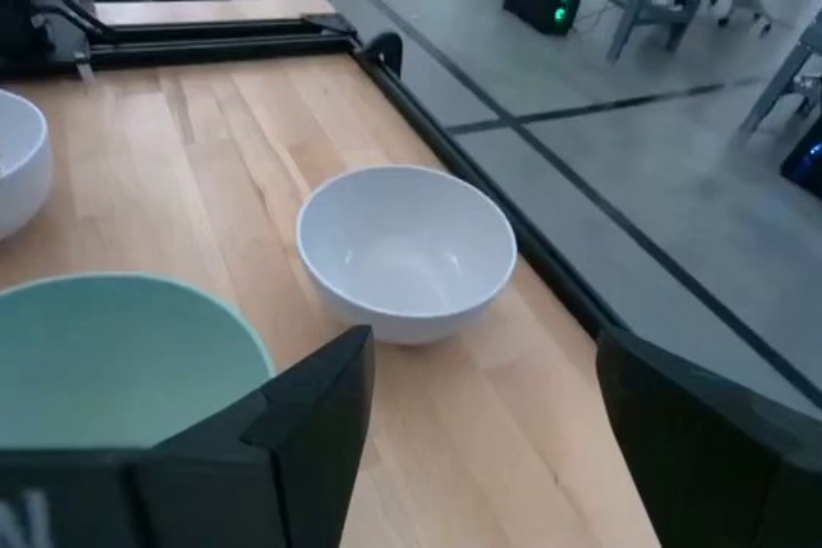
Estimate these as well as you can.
| left/right shift for the mint bowl @ column 92, row 358 | Left by 7.4 inches |
| the mint bowl @ column 92, row 358 ahead of fingertips along the approach axis | 5.0 inches |
| in-hand camera vertical offset from the gripper's centerline to the mint bowl @ column 92, row 358 | Down by 3.0 inches |
